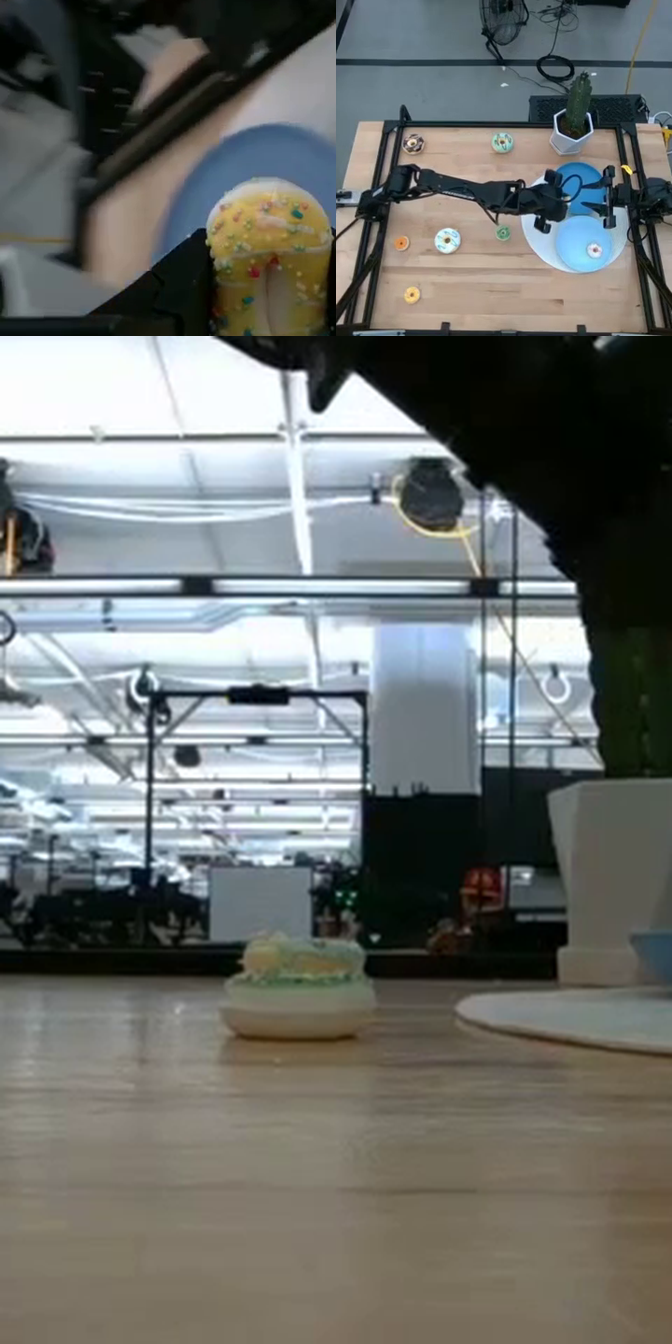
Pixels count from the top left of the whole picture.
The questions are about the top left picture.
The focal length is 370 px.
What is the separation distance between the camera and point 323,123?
0.899 ft

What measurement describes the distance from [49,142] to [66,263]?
109.05 inches

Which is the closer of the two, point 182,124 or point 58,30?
point 58,30

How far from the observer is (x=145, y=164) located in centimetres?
45.7

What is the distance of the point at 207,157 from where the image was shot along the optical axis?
0.325 meters

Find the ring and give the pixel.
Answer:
(235, 260)

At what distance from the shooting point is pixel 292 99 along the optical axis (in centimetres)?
30.8

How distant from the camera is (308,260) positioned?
0.078m

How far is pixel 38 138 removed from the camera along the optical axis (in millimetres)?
3357

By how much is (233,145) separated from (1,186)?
3.672 meters

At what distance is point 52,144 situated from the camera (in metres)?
3.078

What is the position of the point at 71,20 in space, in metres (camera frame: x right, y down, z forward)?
(-0.036, -0.056, 0.145)

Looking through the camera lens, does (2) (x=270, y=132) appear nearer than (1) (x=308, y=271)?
No

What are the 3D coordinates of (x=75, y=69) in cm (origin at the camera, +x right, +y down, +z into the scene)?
(-3.4, -3.8, 14.6)

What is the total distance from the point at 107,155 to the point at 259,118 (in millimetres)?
243

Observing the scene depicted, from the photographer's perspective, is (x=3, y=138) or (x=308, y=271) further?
(x=3, y=138)

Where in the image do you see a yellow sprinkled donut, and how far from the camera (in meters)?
(270, 268), 0.079 meters

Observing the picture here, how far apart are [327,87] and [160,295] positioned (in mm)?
270

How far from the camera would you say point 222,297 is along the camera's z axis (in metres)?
0.081
